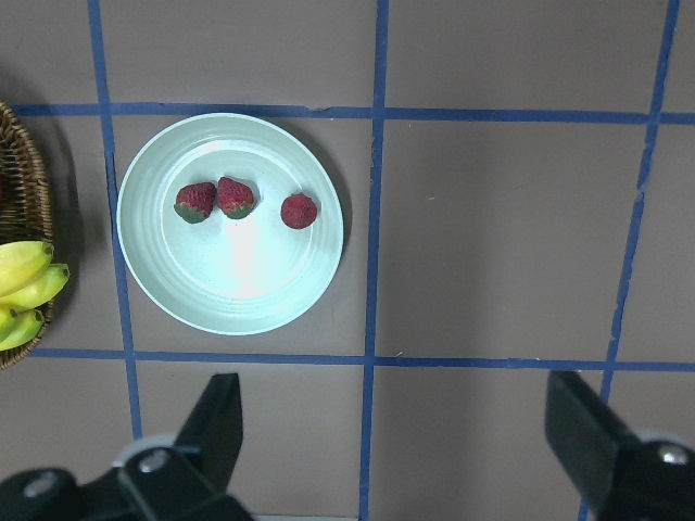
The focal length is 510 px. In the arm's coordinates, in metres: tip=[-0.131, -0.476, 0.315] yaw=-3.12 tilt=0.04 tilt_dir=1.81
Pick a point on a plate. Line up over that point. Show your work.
Plate: at (240, 271)
Spot straight below the gripper: (373, 217)
Gap right in the image: about -0.125 m
Gap up in the image: about -0.048 m
Image right, in the arm's axes = (cos(yaw), sin(yaw)) = (cos(-3.12), sin(-3.12)) = (-1.000, -0.022)
Image up, in the arm's axes = (-sin(yaw), cos(yaw)) = (0.022, -1.000)
Move = gap right * image right + gap up * image up = -0.125 * (-1.000, -0.022) + (-0.048) * (0.022, -1.000) = (0.124, 0.051) m
Target = tip + move = (-0.131, -0.476) + (0.124, 0.051) = (-0.007, -0.425) m
Distance to move = sqrt(0.124^2 + 0.051^2) = 0.134 m
Lined up before the move (within 0.02 m)? 0.134 >= 0.02, so no
